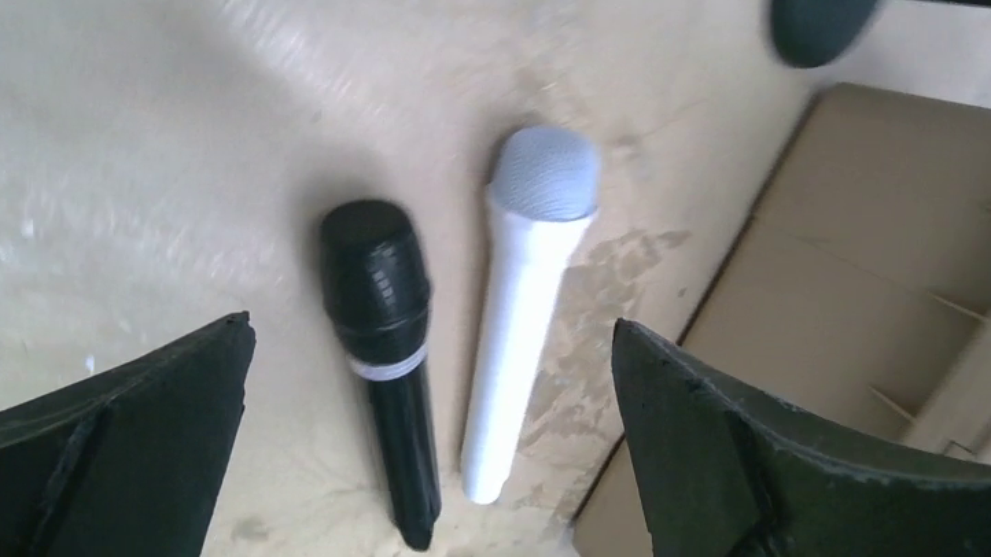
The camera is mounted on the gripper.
Gripper needs to go left or right to reach the black microphone?
[a] right
[b] left
b
How far ahead of the fingertips is the black microphone, measured along the gripper's pointing direction?
[a] 9.9 cm
[b] 5.2 cm
b
